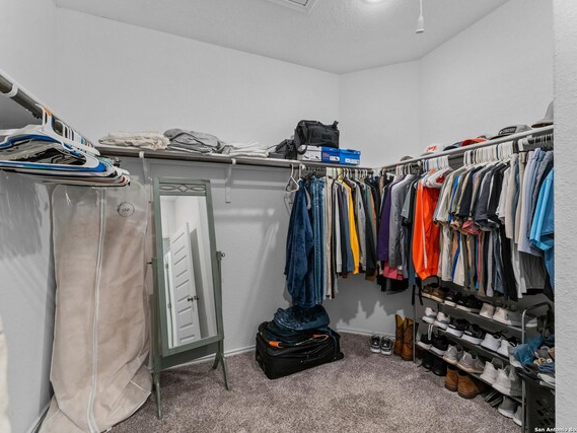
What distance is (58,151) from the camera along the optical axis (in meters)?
1.09

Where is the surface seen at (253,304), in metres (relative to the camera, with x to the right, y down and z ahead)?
(-0.33, 0.82, 2.56)

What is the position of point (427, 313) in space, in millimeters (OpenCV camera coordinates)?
(1136, 794, 2190)

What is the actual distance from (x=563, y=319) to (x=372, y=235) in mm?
1648

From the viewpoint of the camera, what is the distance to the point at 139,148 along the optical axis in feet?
6.26

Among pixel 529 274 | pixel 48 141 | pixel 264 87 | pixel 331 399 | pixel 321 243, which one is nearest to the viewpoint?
pixel 48 141

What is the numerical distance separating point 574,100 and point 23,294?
7.59 ft

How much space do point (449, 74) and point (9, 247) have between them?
327 cm

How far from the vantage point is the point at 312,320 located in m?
2.35

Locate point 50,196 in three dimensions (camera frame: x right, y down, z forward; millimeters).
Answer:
(-1445, -123, 1711)

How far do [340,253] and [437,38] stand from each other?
6.75ft

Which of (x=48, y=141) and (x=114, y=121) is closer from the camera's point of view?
(x=48, y=141)

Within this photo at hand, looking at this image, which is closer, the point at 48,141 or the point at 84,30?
the point at 48,141

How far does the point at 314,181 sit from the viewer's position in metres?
2.33

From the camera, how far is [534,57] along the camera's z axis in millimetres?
1774

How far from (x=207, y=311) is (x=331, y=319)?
139 centimetres

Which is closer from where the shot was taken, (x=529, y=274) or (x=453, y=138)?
(x=529, y=274)

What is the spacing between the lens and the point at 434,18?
2.10 meters

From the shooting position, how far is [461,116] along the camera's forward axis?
2289 mm

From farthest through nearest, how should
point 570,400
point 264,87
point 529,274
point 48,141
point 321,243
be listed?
1. point 264,87
2. point 321,243
3. point 529,274
4. point 48,141
5. point 570,400

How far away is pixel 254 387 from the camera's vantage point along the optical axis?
199 centimetres

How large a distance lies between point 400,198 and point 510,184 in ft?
2.58

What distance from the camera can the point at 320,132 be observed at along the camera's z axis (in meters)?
2.49
